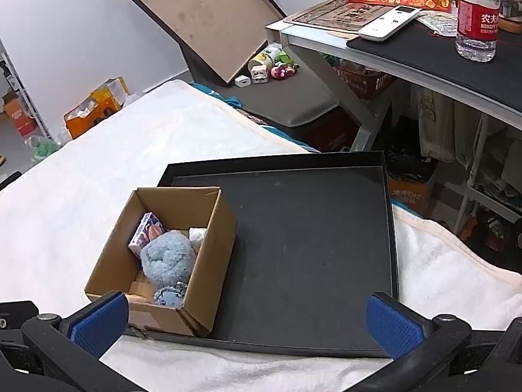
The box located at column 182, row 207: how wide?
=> The true width of the box located at column 182, row 207 is 176 mm.
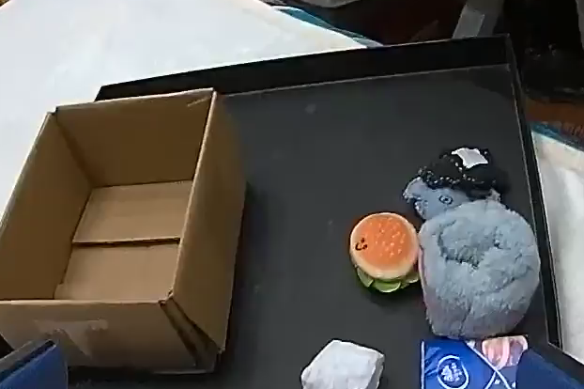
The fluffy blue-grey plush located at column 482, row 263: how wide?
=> The true width of the fluffy blue-grey plush located at column 482, row 263 is 71 mm.
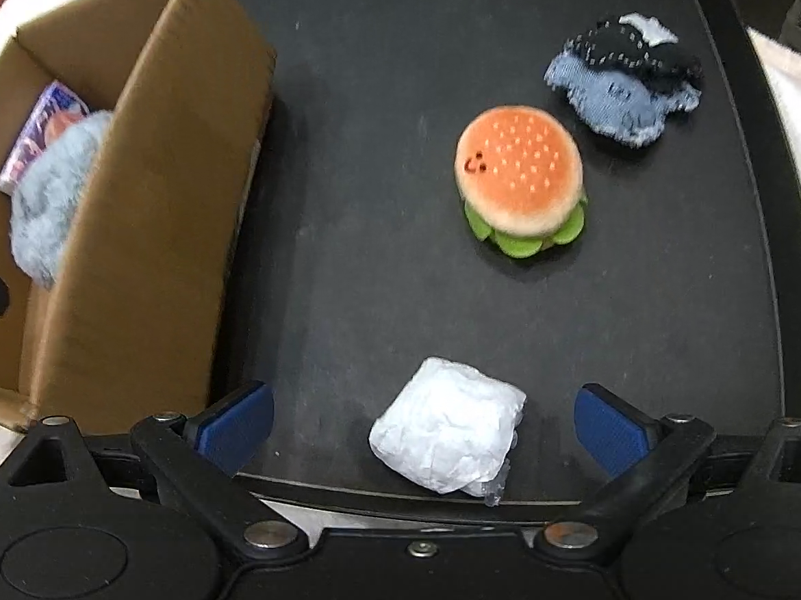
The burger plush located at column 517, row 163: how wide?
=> The true width of the burger plush located at column 517, row 163 is 47 mm.
